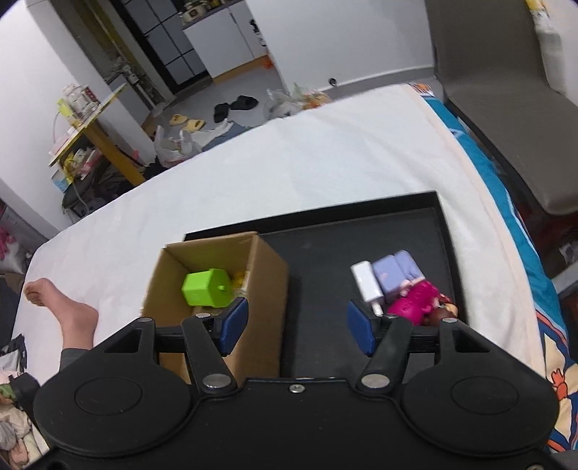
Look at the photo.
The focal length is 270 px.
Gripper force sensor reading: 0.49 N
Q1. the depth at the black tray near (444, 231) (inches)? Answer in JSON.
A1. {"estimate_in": 11.8}

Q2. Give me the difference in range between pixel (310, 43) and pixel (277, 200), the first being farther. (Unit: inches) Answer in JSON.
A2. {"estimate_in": 27.2}

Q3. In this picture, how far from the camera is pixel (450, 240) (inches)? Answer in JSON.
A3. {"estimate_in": 10.9}

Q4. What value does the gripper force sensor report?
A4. The gripper force sensor reports 0.49 N.

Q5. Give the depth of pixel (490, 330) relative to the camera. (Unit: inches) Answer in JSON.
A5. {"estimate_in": 8.7}

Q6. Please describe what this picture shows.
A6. A black gripper with blue fingertips is positioned over a dark, rimmed work area holding an open cardboard box with a green object inside and several small purple, white, pink and brown items, while a person's bare foot and assorted household clutter are visible around it.

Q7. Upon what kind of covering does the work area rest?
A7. The work area rests upon a surface covered with a plain white cloth or sheet.

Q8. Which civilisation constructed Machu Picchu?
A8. The Inca civilisation

